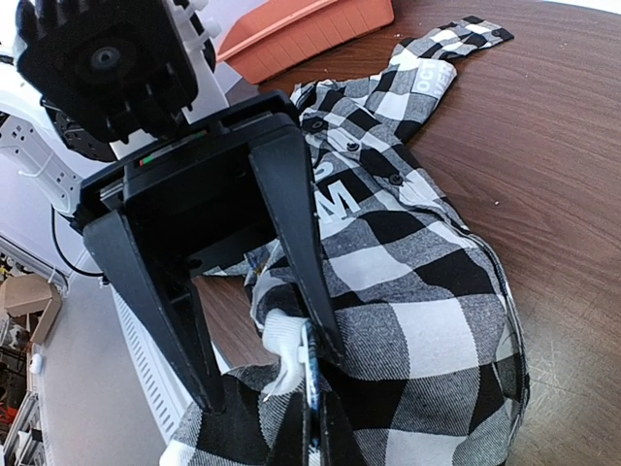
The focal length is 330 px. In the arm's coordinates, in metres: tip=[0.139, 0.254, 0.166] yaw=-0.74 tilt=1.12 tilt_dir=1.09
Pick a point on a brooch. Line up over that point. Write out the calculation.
Brooch: pixel (311, 364)
Where the gripper would land: (377, 415)
Error right in the picture: about -0.002 m
Error up in the picture: about 0.014 m
Picture right, in the arm's axes = (cos(yaw), sin(yaw)) = (cos(-0.74), sin(-0.74)) = (0.738, -0.674)
Picture up, in the arm's axes = (-sin(yaw), cos(yaw)) = (0.674, 0.738)
Move = error right * picture right + error up * picture up = -0.002 * (0.738, -0.674) + 0.014 * (0.674, 0.738) = (0.008, 0.012) m
Target = tip + move = (0.139, 0.254) + (0.008, 0.012) = (0.147, 0.266) m
Length of the move = sqrt(0.008^2 + 0.012^2) = 0.014 m
Lined up already (within 0.02 m)? 0.014 < 0.02, so yes
